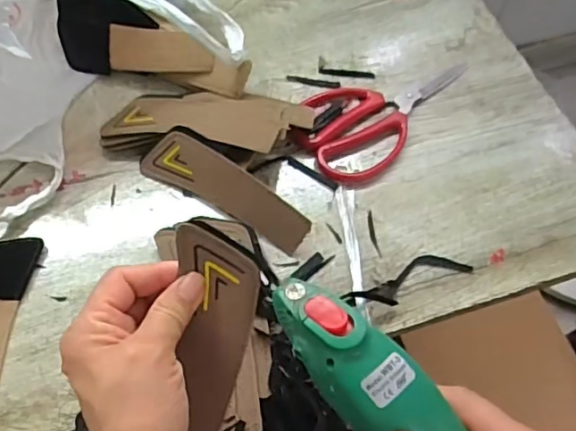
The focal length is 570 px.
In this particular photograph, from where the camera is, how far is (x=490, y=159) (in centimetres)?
56.1

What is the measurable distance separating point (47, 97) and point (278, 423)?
0.372 m

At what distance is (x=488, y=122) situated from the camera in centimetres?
58.3

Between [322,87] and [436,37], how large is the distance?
0.456 feet

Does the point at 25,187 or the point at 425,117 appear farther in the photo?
the point at 425,117

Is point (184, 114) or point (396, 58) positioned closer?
point (184, 114)

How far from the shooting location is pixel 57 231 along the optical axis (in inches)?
18.35

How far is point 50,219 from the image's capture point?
0.469 m

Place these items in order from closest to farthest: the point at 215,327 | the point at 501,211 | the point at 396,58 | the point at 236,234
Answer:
the point at 215,327
the point at 236,234
the point at 501,211
the point at 396,58

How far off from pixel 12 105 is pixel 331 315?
0.403m

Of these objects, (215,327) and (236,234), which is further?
(236,234)

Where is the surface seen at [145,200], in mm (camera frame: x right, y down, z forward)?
(-126, -13, 493)

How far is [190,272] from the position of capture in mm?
297

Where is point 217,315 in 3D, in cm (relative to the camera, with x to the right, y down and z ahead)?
(-3.9, 5.5, 30.4)

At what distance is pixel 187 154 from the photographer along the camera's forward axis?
49.0cm

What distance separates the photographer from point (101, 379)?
24.7 cm

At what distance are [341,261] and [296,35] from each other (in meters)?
0.262

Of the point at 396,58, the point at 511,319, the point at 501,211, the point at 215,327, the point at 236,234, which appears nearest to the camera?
the point at 215,327

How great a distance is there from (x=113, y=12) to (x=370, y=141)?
27.2 centimetres

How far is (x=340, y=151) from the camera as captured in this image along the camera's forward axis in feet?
1.764

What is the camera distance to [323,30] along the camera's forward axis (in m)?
0.627

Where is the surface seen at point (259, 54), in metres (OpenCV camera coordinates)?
(-0.032, -0.159, 0.599)

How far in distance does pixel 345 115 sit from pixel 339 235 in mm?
127
